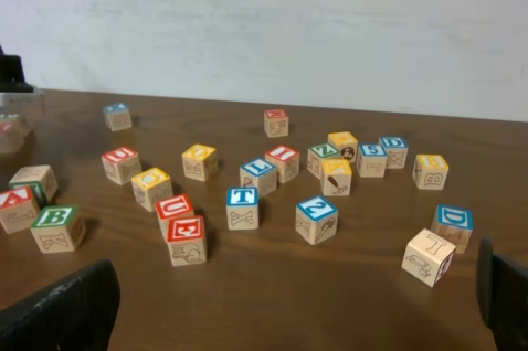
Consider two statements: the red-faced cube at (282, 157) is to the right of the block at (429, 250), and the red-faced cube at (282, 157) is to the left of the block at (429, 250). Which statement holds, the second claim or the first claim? the second claim
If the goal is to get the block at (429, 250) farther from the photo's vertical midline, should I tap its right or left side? left
